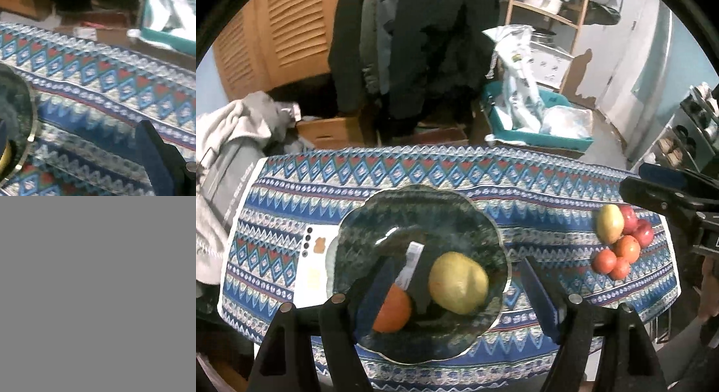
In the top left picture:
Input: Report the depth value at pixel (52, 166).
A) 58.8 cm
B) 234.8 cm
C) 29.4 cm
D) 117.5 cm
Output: C) 29.4 cm
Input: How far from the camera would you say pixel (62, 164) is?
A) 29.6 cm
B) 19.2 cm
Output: A) 29.6 cm
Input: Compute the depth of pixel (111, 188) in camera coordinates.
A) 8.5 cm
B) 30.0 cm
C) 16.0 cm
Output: B) 30.0 cm
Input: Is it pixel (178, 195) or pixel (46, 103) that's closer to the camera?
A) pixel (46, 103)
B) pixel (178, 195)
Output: B) pixel (178, 195)
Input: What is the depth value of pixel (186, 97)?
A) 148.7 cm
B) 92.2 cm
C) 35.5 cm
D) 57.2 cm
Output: C) 35.5 cm
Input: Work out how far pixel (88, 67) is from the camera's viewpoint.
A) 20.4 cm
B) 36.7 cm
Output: B) 36.7 cm
